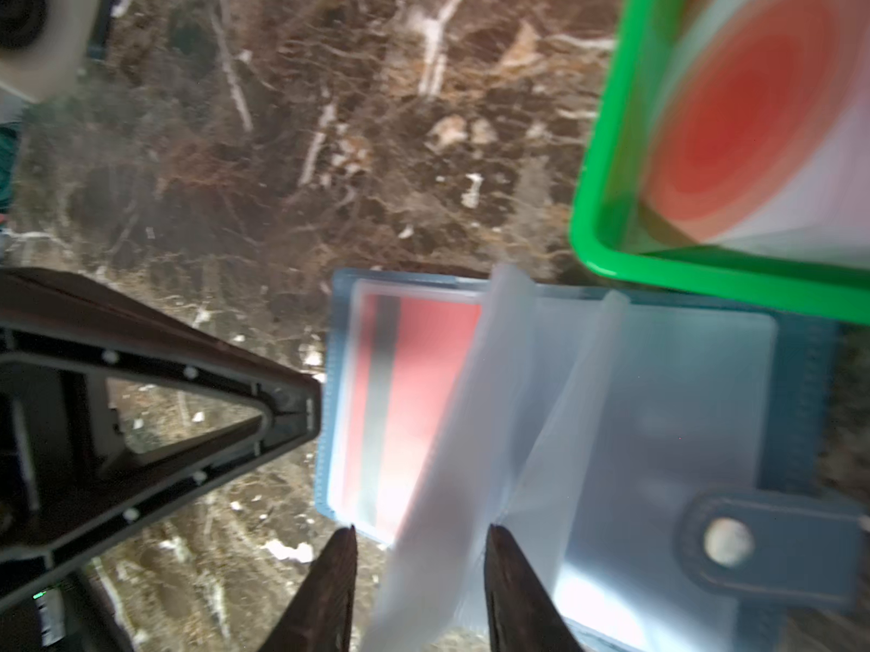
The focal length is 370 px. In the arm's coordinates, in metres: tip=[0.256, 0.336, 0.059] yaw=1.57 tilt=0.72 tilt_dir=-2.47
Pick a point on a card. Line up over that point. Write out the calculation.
Card: at (781, 130)
Where the gripper would land: (479, 490)
Error right in the picture ≈ 0.076 m
Error up in the picture ≈ 0.087 m
Picture right, in the arm's axes = (cos(yaw), sin(yaw)) = (cos(1.57), sin(1.57)) = (0.001, 1.000)
Picture up, in the arm's axes = (-sin(yaw), cos(yaw)) = (-1.000, 0.001)
Move = error right × picture right + error up × picture up = 0.076 × (0.001, 1.000) + 0.087 × (-1.000, 0.001) = (-0.087, 0.076) m
Target = tip + move = (0.256, 0.336) + (-0.087, 0.076) = (0.169, 0.412) m
Distance to move = √((-0.087)² + 0.076²) = 0.116 m
Already lined up (within 0.02 m)? 0.116 ≥ 0.02, so no
